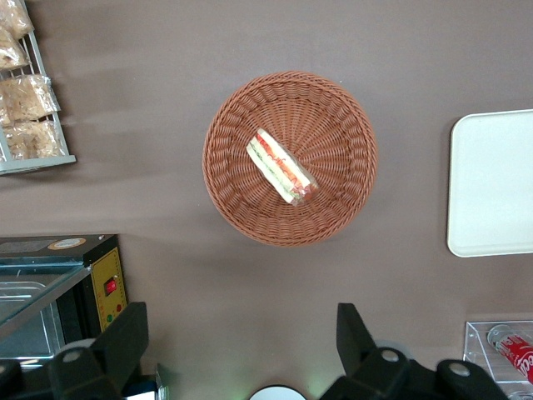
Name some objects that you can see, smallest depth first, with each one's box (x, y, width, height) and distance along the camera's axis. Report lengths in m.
1. packaged bread: [247, 128, 71, 78], 0.504 m
2. packaged bread: [0, 74, 59, 47], 0.549 m
3. clear plastic container: [0, 282, 65, 86], 0.556 m
4. packaged bread: [4, 121, 60, 37], 0.563 m
5. gray wire rack: [0, 32, 76, 143], 0.566 m
6. brown wicker basket: [203, 72, 174, 175], 0.568 m
7. red soda can: [487, 324, 46, 59], 0.600 m
8. white rectangular tray: [447, 110, 86, 147], 0.602 m
9. clear plastic container: [463, 321, 70, 79], 0.667 m

